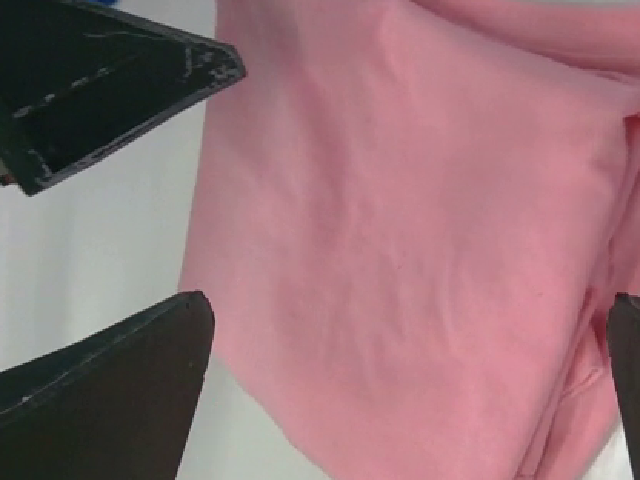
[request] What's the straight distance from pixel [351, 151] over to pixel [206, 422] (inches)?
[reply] 8.3 in
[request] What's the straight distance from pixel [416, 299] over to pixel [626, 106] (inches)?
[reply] 4.2 in
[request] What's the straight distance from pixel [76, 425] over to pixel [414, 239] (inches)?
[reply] 6.8 in
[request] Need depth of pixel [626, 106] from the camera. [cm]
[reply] 18.1 cm
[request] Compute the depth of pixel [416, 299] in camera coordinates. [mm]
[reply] 252 mm
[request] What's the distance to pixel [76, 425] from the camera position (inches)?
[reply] 4.0 in
